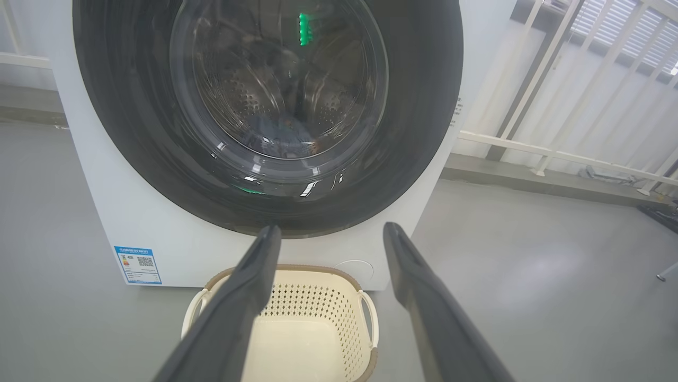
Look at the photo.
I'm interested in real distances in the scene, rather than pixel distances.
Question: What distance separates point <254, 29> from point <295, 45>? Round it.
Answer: 2 in

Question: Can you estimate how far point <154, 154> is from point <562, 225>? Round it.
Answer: 59 in

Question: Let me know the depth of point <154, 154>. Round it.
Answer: 13 in

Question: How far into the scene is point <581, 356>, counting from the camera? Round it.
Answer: 23 in

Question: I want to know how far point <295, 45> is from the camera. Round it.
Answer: 13 in

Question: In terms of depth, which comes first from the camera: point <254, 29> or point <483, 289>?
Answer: Point <254, 29>

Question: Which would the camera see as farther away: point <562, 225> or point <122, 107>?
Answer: Point <562, 225>

